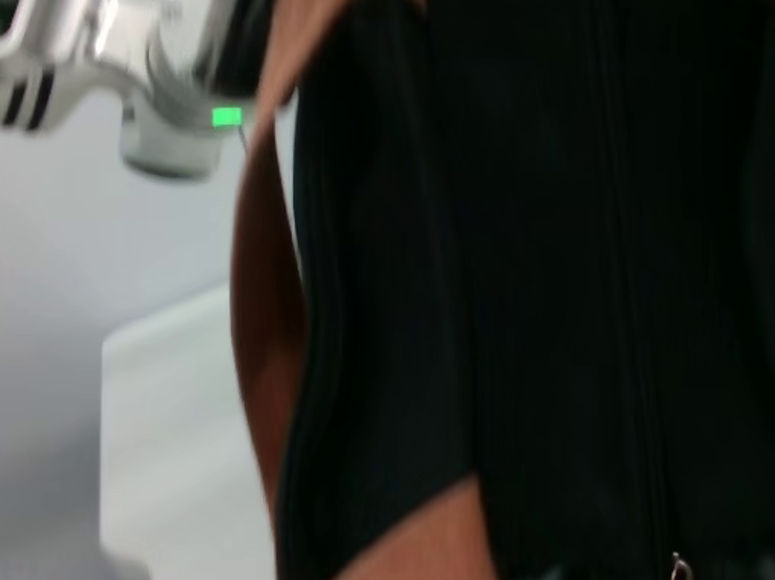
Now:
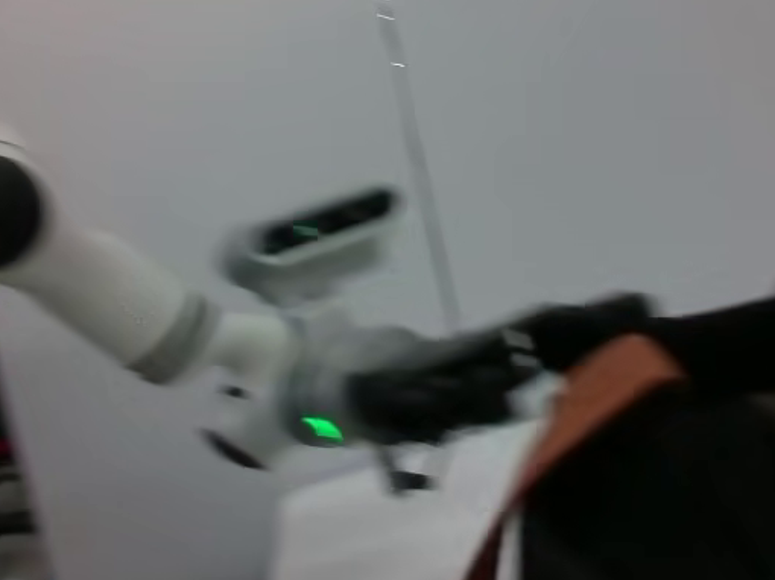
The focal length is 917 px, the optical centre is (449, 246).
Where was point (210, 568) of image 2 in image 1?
[40, 417]
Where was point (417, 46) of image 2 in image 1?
out of view
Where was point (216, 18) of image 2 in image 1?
out of view
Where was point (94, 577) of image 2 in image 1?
out of view
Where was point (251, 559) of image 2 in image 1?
[82, 402]
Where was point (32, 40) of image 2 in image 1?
out of view
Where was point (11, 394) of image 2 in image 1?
out of view
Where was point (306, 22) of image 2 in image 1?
out of view
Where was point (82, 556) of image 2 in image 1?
out of view
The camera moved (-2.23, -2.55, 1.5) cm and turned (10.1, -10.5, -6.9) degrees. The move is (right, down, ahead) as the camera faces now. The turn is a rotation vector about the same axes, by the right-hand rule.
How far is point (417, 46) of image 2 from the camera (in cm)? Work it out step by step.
Same point in image 1: out of view, so can't triangulate
Depth by eye ≈ 88.2 cm
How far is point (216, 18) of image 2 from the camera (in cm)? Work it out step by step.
Same point in image 1: out of view, so can't triangulate
Depth by eye ≈ 84.9 cm
